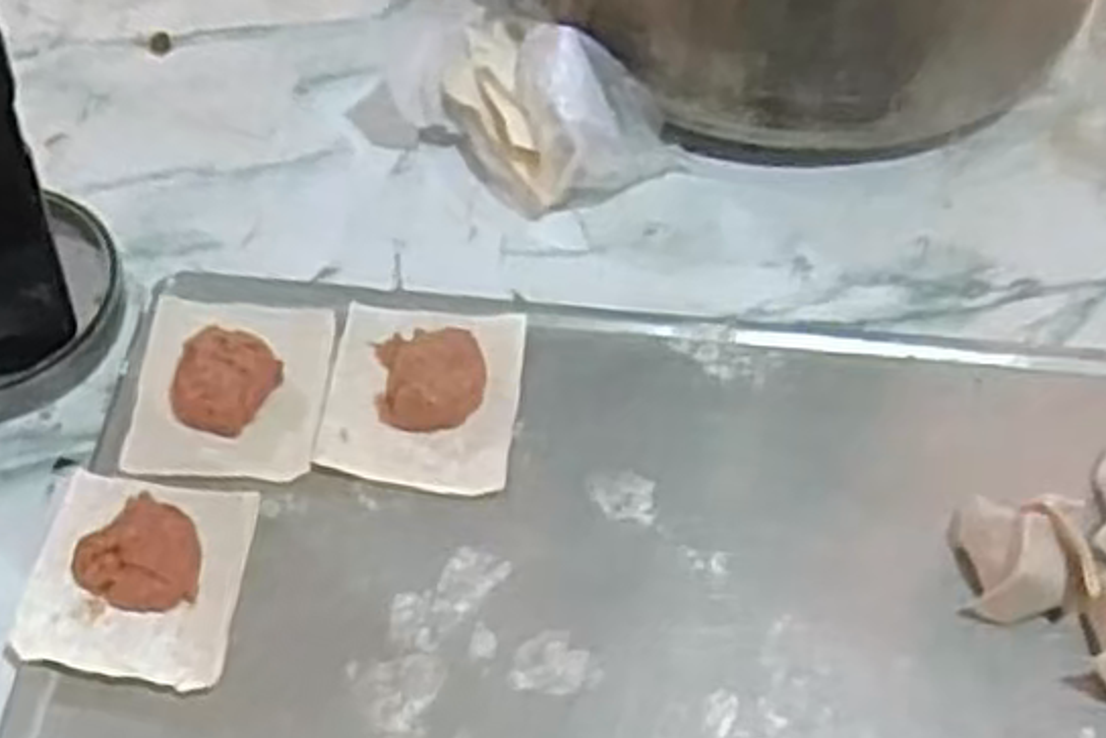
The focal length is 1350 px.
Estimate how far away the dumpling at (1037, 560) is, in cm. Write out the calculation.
Edges: (962, 572), (1105, 572)
Real size ~ 4.8 cm
Size in pixels = 1105 - 962 = 143 px
Depth = focal length * real size / size in pixels = 1350 * 4.8 / 143 = 45.3 cm
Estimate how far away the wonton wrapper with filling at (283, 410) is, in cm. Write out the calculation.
Edges: (136, 389), (326, 389)
Real size ~ 7.3 cm
Size in pixels = 326 - 136 = 190 px
Depth = focal length * real size / size in pixels = 1350 * 7.3 / 190 = 51.9 cm
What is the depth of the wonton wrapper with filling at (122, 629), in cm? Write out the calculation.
Edges: (37, 554), (239, 594)
Real size ~ 7.1 cm
Size in pixels = sqrt((239 - 37)**2 + (594 - 554)**2) = 206 px
Depth = focal length * real size / size in pixels = 1350 * 7.1 / 206 = 46.5 cm
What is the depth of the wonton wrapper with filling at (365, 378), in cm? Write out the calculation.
Edges: (329, 378), (518, 410)
Real size ~ 7.2 cm
Size in pixels = sqrt((518 - 329)**2 + (410 - 378)**2) = 192 px
Depth = focal length * real size / size in pixels = 1350 * 7.2 / 192 = 50.6 cm
